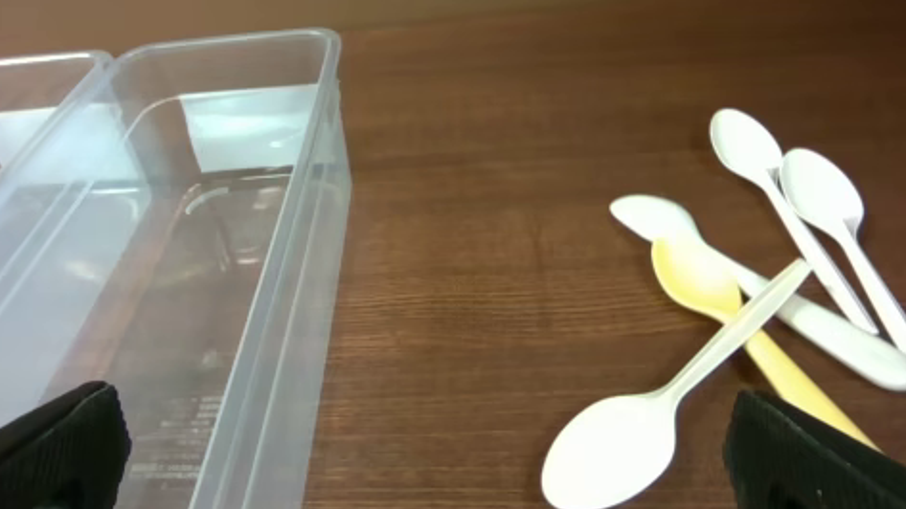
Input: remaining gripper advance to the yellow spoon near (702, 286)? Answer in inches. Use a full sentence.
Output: The approach depth from the fingertips to the yellow spoon near (702, 286) is about 7.0 in.
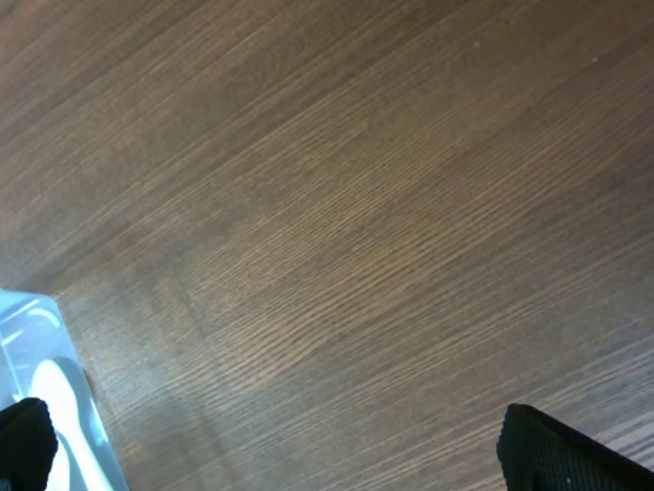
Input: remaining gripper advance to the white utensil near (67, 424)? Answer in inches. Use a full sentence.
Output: The approach depth from the fingertips to the white utensil near (67, 424) is about 6.7 in.
